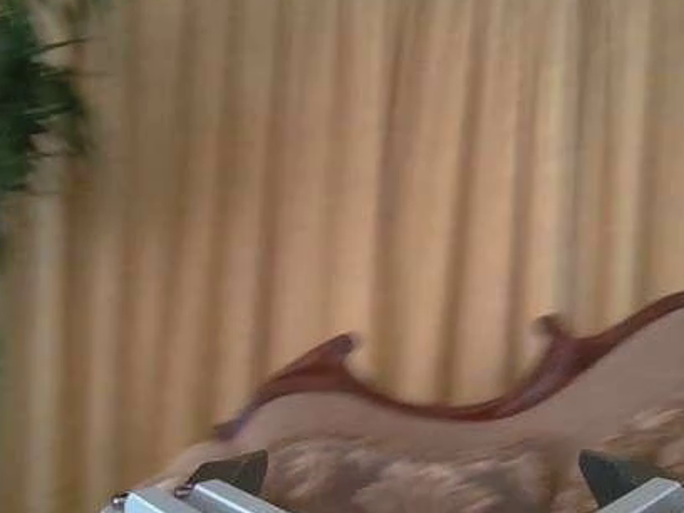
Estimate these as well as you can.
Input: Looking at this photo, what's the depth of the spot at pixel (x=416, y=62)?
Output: 236.0 cm
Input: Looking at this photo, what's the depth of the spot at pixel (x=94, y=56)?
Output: 237.3 cm
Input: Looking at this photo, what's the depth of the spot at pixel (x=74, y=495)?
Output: 229.3 cm
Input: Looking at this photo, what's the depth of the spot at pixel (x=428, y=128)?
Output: 235.2 cm
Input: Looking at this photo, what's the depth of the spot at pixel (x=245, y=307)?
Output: 232.2 cm
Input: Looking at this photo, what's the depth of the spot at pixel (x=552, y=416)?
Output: 171.1 cm
